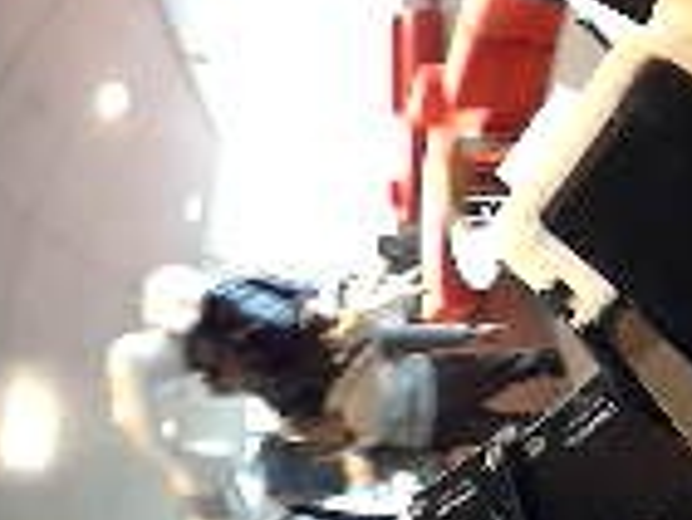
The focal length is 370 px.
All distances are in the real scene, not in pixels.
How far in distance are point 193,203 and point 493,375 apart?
12.124 feet

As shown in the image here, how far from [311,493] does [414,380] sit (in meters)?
1.188

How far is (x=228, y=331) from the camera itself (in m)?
0.313

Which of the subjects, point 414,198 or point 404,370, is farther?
point 414,198

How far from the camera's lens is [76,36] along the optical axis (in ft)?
6.346

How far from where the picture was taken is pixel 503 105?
172.0 centimetres

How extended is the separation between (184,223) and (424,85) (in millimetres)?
2822

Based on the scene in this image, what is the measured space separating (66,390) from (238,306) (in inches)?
100.29

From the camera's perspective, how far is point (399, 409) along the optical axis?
1358 mm

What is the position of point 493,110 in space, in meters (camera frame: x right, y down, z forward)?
(0.781, -0.792, 1.772)

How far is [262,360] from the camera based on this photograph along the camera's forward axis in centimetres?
30.0

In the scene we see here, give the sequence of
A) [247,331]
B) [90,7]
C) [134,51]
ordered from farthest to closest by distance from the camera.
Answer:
[134,51] → [90,7] → [247,331]

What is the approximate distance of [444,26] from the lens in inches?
144.47

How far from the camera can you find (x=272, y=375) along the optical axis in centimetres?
29.6

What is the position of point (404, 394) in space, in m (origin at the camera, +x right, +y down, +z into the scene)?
(0.215, 0.519, 1.374)

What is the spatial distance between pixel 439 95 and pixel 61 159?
2637 mm

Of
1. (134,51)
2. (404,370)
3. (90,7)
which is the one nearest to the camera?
(404,370)

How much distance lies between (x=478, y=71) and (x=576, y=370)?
1438 millimetres

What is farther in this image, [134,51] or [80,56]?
[134,51]

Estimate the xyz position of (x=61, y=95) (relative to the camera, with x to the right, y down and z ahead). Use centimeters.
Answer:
(-188.7, -99.0, 192.3)

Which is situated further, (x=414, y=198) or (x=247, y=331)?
(x=414, y=198)

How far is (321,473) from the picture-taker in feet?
0.903

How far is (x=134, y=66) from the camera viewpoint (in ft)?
8.853
